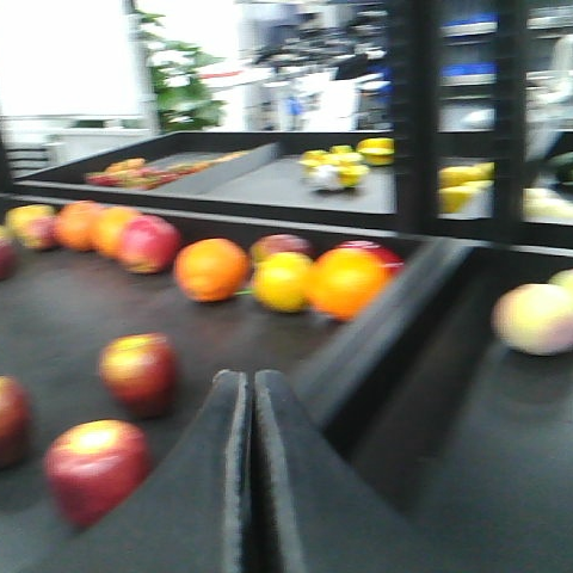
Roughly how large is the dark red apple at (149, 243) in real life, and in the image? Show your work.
Real size: about 10.0 cm
Edges: (135, 271), (162, 218)
Size in the image = sqrt((162 - 135)^2 + (271 - 218)^2) = 59 px
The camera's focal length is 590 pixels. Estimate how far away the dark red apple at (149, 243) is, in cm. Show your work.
Depth = focal length * real size / size in the image = 590 * 10.0 / 59 = 100.0 cm
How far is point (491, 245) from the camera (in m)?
0.796
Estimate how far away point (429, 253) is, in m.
0.791
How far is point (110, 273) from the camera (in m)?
1.026
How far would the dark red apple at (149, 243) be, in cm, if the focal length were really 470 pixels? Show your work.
Depth = focal length * real size / size in the image = 470 * 10.0 / 59 = 79.7 cm
